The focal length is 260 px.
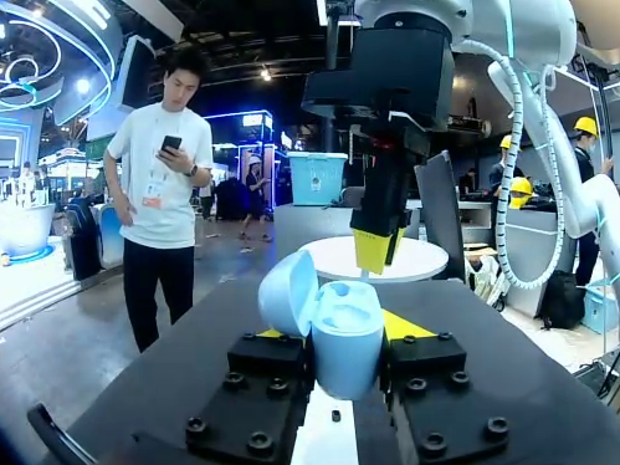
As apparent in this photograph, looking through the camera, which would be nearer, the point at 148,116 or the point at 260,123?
the point at 148,116

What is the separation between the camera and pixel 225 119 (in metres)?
6.05

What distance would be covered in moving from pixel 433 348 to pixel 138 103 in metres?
3.90

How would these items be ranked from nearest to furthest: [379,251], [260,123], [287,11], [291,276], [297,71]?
[291,276] → [379,251] → [287,11] → [297,71] → [260,123]

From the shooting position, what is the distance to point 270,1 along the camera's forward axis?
2913mm

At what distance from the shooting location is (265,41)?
13.629 feet

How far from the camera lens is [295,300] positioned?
0.09m

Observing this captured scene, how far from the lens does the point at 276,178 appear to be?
5.87 metres

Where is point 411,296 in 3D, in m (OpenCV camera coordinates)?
(0.245, 0.161, 0.596)

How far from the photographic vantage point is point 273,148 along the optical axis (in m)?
5.89

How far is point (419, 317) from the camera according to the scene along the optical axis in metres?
0.48

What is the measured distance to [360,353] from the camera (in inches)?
3.30

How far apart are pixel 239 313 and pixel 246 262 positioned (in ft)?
8.85

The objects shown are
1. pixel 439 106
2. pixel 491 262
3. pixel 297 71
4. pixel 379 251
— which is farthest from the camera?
pixel 297 71

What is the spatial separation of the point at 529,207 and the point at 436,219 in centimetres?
116.5

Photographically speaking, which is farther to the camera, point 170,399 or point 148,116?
point 148,116

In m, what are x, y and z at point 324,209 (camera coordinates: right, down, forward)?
(0.083, -0.129, 1.469)

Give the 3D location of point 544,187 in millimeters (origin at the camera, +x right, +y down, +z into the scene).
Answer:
(1931, -345, 1497)

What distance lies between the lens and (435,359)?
0.07 meters

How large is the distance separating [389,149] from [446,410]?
0.450 ft

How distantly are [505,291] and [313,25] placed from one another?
4847 mm

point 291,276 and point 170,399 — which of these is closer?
point 291,276

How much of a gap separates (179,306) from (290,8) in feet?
14.56
